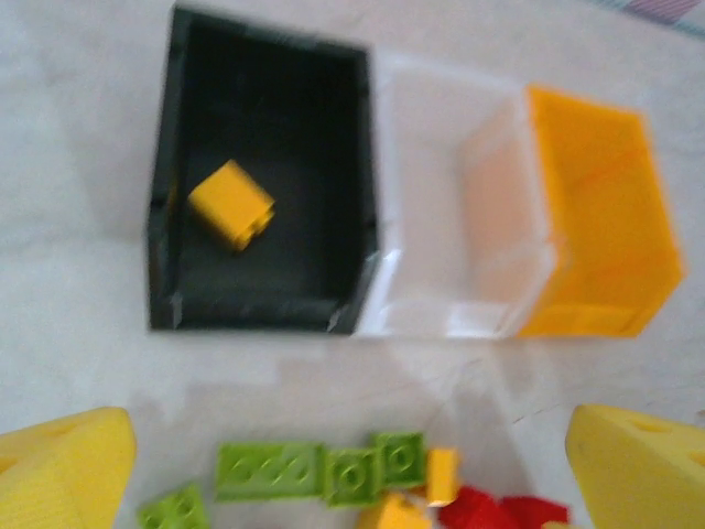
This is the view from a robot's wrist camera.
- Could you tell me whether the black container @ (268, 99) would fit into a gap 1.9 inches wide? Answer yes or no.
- no
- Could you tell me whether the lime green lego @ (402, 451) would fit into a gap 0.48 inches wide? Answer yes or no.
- no
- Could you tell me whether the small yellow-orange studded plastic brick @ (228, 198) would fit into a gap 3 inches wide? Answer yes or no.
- yes
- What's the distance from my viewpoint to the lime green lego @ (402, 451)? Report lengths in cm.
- ~27 centimeters
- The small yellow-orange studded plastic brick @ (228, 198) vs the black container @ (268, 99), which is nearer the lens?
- the small yellow-orange studded plastic brick
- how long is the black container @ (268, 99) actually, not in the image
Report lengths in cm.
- ~18 centimeters
